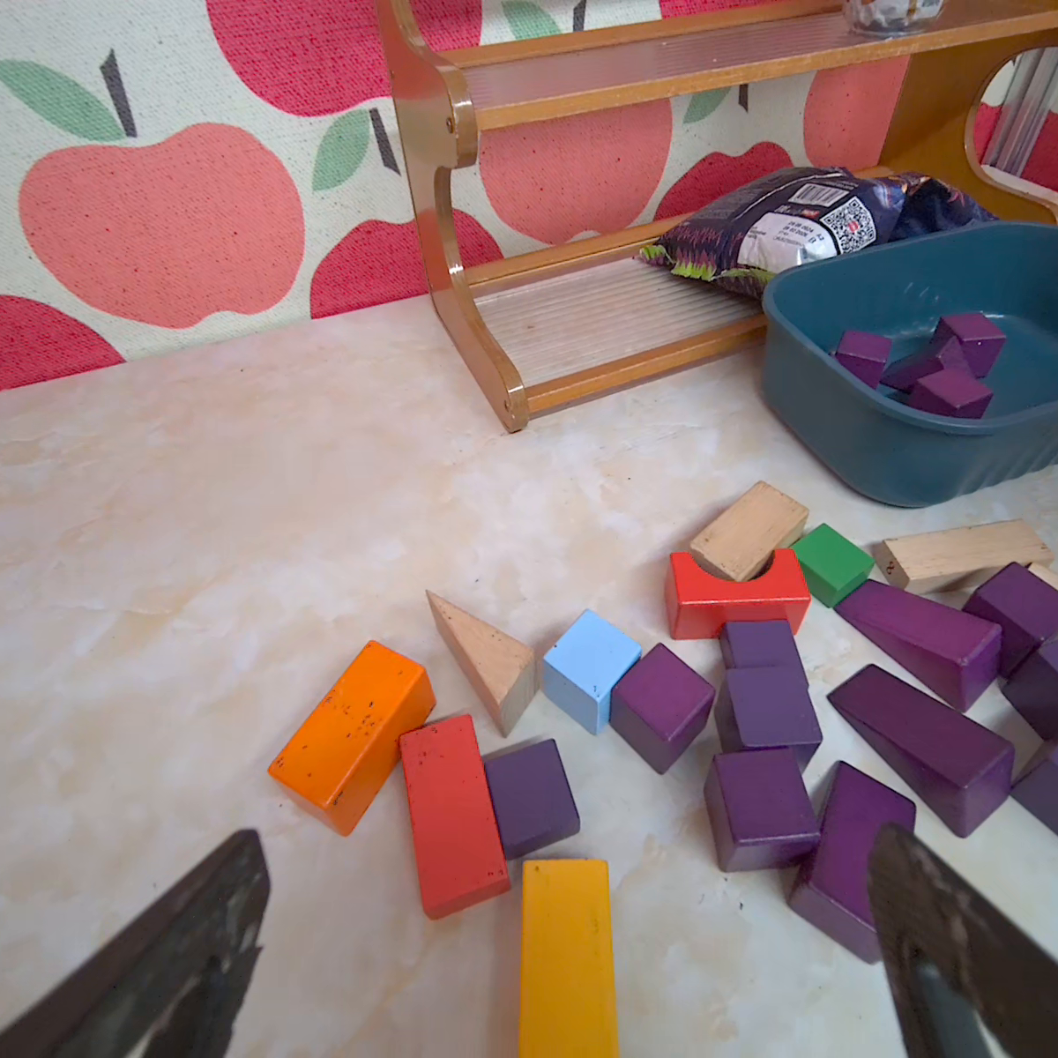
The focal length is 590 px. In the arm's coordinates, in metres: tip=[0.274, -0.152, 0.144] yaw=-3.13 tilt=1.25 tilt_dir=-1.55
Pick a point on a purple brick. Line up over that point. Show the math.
Purple brick: at (949, 758)
Spot straight below the gripper: (572, 989)
Gap right in the picture: about 0.140 m
Gap up in the picture: about 0.061 m
Picture right, in the arm's axes = (cos(yaw), sin(yaw)) = (cos(-3.13), sin(-3.13)) = (-1.000, -0.012)
Picture up, in the arm's axes = (-sin(yaw), cos(yaw)) = (0.012, -1.000)
Move = gap right * picture right + gap up * picture up = 0.140 * (-1.000, -0.012) + 0.061 * (0.012, -1.000) = (-0.139, -0.063) m
New position = tip + move = (0.274, -0.152) + (-0.139, -0.063) = (0.135, -0.215) m
Distance to move = sqrt((-0.139)^2 + (-0.063)^2) = 0.153 m
Lined up already (within 0.02 m)? 0.153 >= 0.02, so no
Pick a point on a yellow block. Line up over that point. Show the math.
Yellow block: at (567, 1019)
Spot straight below the gripper: (572, 989)
Gap right in the picture: about -0.002 m
Gap up in the picture: about -0.007 m
Picture right, in the arm's axes = (cos(yaw), sin(yaw)) = (cos(-3.13), sin(-3.13)) = (-1.000, -0.012)
Picture up, in the arm's axes = (-sin(yaw), cos(yaw)) = (0.012, -1.000)
Move = gap right * picture right + gap up * picture up = -0.002 * (-1.000, -0.012) + (-0.007) * (0.012, -1.000) = (0.002, 0.007) m
New position = tip + move = (0.274, -0.152) + (0.002, 0.007) = (0.276, -0.145) m
Distance to move = sqrt(0.002^2 + 0.007^2) = 0.007 m
Lined up already (within 0.02 m)? 0.007 < 0.02, so yes
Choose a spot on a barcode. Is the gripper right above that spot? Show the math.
Barcode: at (814, 196)
Spot straight below the gripper: (572, 989)
Gap right in the picture: about 0.180 m
Gap up in the picture: about 0.410 m
Picture right, in the arm's axes = (cos(yaw), sin(yaw)) = (cos(-3.13), sin(-3.13)) = (-1.000, -0.012)
Picture up, in the arm's axes = (-sin(yaw), cos(yaw)) = (0.012, -1.000)
Move = gap right * picture right + gap up * picture up = 0.180 * (-1.000, -0.012) + 0.410 * (0.012, -1.000) = (-0.175, -0.412) m
New position = tip + move = (0.274, -0.152) + (-0.175, -0.412) = (0.099, -0.564) m
Distance to move = sqrt((-0.175)^2 + (-0.412)^2) = 0.448 m
Lined up (within 0.02 m)? 0.448 >= 0.02, so no
